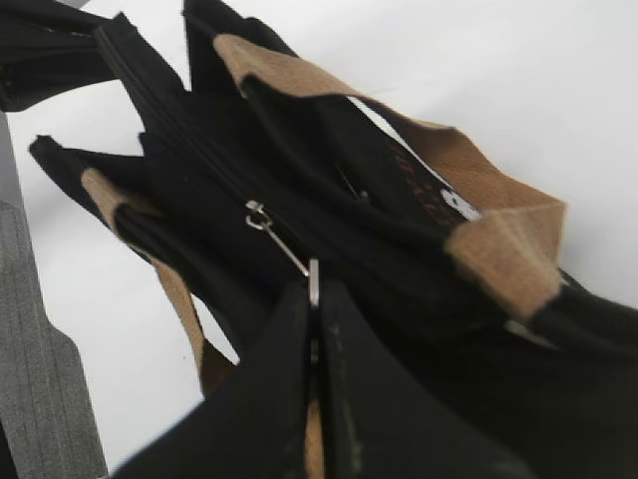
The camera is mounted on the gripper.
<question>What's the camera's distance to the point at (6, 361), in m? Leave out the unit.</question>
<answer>1.342</answer>
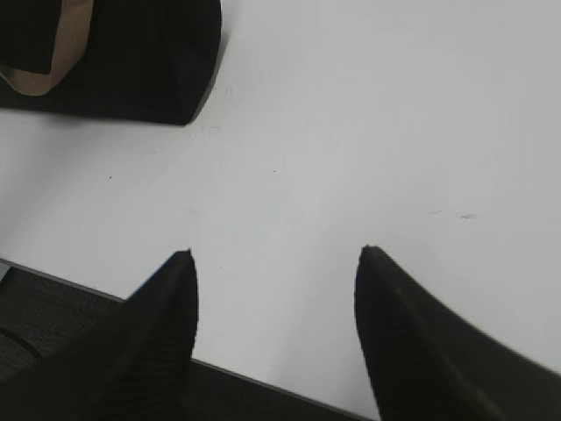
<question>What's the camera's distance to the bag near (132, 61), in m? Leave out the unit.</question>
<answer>0.389</answer>
